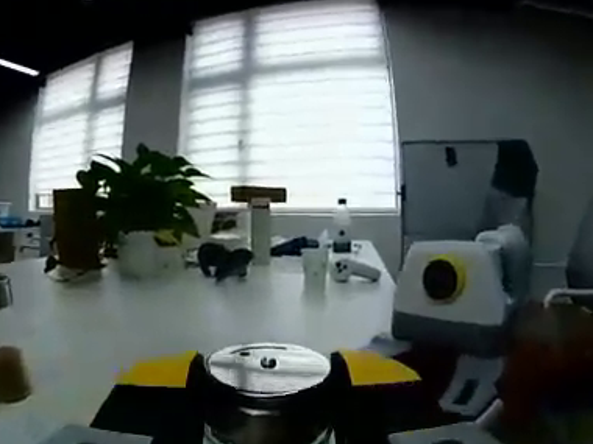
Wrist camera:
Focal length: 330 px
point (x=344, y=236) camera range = 110 cm
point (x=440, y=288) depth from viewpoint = 17 cm
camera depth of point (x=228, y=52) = 245 cm
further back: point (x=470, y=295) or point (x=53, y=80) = Point (x=53, y=80)
